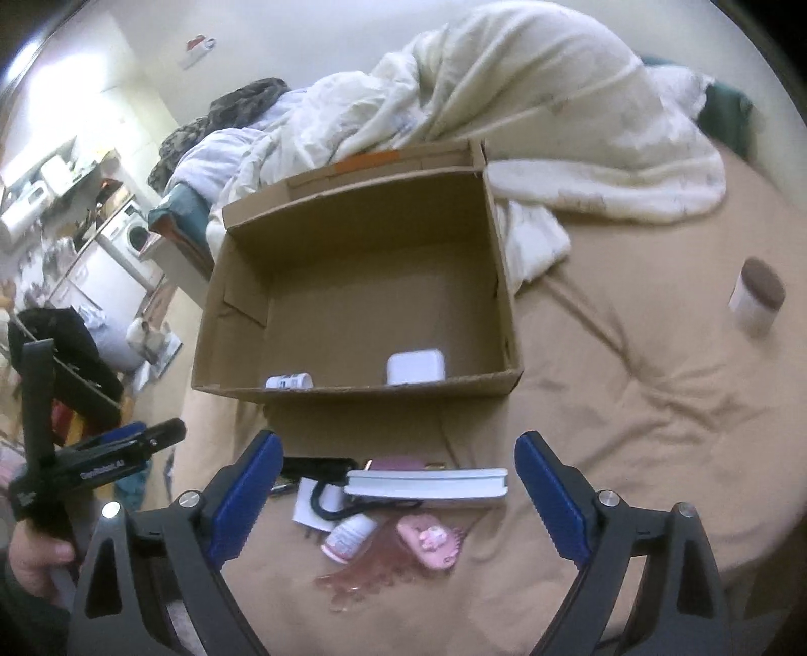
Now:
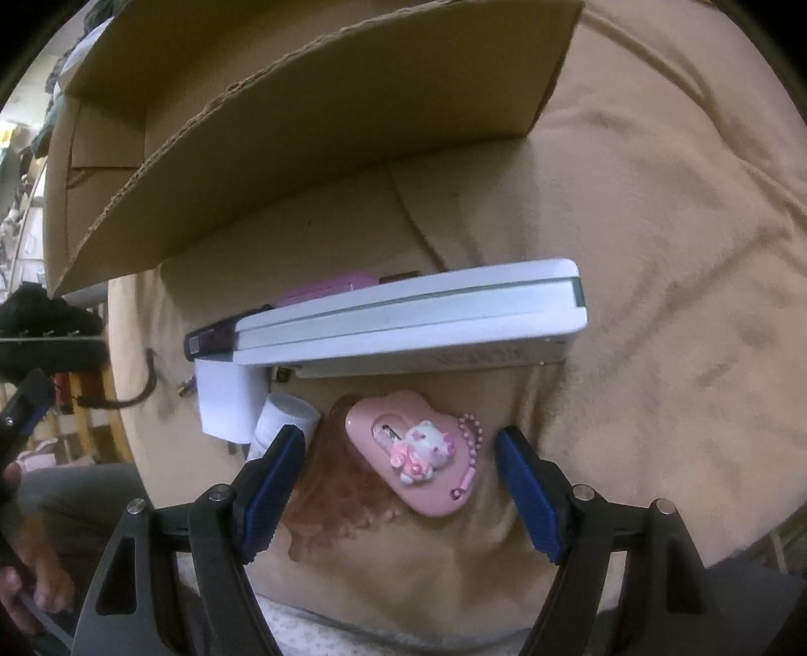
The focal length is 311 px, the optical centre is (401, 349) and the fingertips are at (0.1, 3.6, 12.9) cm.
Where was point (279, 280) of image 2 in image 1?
[358, 444]
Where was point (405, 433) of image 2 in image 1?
[427, 529]
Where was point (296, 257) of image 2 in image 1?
[376, 438]
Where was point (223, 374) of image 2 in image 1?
[322, 490]
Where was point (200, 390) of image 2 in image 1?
[299, 496]
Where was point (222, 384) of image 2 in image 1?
[320, 495]
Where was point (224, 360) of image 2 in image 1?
[324, 482]
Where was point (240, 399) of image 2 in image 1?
[332, 506]
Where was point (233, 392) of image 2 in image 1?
[328, 502]
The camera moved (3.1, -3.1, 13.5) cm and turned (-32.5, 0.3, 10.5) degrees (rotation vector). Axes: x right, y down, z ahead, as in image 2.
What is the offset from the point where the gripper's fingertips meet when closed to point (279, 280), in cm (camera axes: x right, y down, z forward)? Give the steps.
Match in image 1: (358, 444)
Lens distortion: too large to triangulate
Depth by eye ≈ 14.5 cm
Right of the camera ≈ -6.1 cm
Down from the camera ≈ -3.5 cm
Offset = (right, down, depth) − fingertips = (-6.1, -3.5, 14.5) − (0.1, 3.6, 12.9) = (-6.2, -7.1, 1.6) cm
Between the fingers? no
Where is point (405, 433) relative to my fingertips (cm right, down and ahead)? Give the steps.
Match in image 1: (427, 529)
Lens distortion: too large to triangulate
Depth by eye ≈ 10.8 cm
Right of the camera = (x − centre x) × depth / focal length = (405 − 401) × 10.8 / 311 = 0.1 cm
Down from the camera = (y − centre y) × depth / focal length = (433 − 349) × 10.8 / 311 = 2.9 cm
Offset = (right, down, depth) − fingertips = (0.1, 2.9, 10.8) − (0.1, 3.6, 12.9) = (0.0, -0.7, -2.1) cm
Between the fingers? maybe
